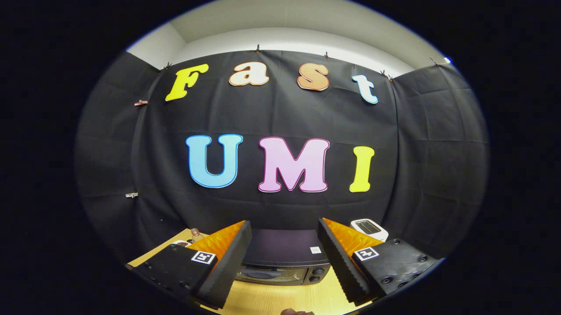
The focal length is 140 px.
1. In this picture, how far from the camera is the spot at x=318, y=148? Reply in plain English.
27.7 in from the camera.
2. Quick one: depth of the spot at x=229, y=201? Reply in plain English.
27.3 in.
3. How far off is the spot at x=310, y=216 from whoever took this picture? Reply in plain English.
I'd estimate 28.4 in.
